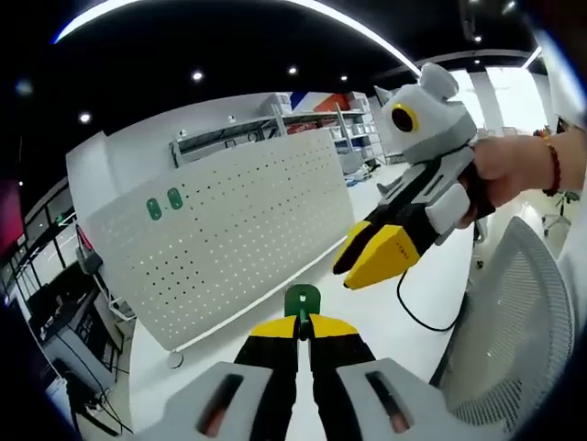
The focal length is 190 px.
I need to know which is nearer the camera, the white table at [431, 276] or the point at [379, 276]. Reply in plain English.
Should be the point at [379, 276].
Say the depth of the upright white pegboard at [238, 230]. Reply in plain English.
It's roughly 16.9 inches from the lens.
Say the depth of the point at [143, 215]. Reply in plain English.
Roughly 11.7 inches.
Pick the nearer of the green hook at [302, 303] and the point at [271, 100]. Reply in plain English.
The green hook at [302, 303] is closer.
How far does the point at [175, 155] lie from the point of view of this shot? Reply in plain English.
That's 85.4 inches.
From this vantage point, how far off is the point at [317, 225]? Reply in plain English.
It's roughly 22.6 inches from the lens.
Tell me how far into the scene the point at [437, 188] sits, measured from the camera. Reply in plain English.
I'd say 3.7 inches.
